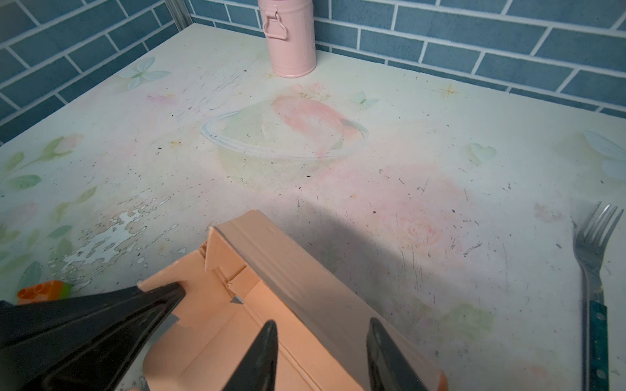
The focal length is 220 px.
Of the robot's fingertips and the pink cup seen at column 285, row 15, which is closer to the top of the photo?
the pink cup seen at column 285, row 15

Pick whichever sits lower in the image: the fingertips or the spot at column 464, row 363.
the spot at column 464, row 363

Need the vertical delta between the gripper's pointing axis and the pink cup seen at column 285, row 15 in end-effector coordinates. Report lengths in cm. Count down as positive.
-18.3

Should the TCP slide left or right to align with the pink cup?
left

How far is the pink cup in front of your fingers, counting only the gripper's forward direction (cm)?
38.5

